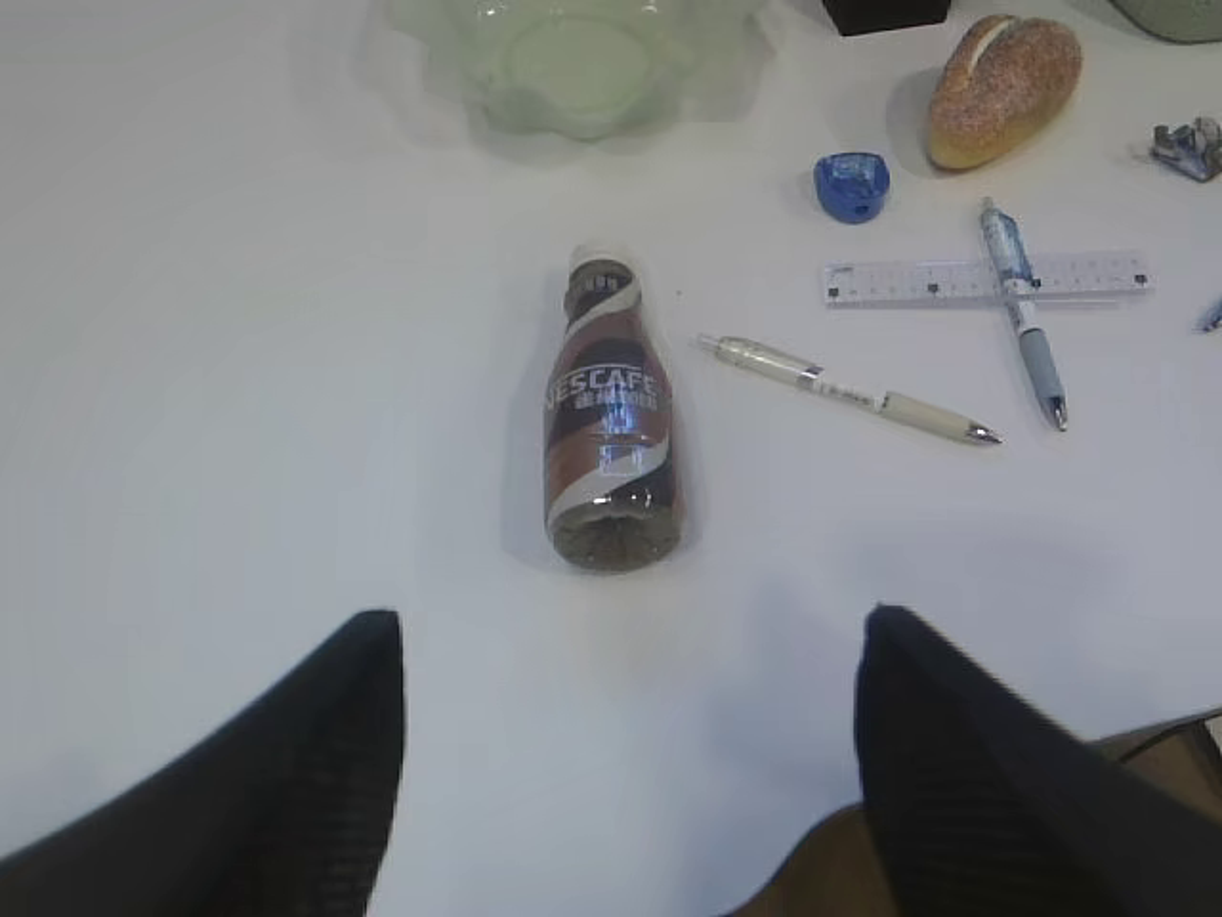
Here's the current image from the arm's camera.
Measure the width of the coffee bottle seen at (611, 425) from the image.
5 cm.
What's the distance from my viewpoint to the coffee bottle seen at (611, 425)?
37 cm.
